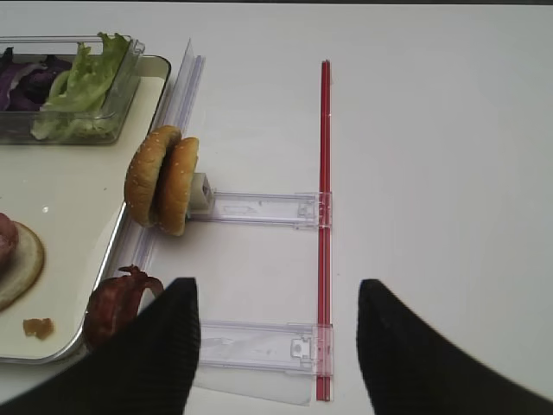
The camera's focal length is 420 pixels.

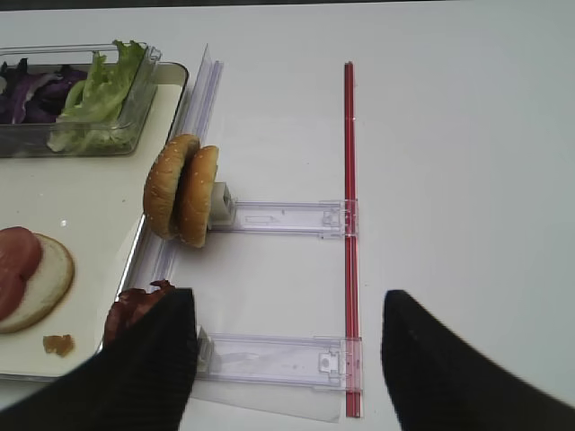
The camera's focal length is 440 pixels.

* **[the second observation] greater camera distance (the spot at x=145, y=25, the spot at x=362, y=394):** The spot at x=145, y=25.
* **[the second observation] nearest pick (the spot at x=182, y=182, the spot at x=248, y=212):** The spot at x=182, y=182.
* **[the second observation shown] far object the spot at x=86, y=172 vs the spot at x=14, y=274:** The spot at x=86, y=172.
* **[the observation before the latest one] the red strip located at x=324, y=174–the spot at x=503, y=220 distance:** 171 millimeters.
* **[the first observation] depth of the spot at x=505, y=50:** 542 millimeters.
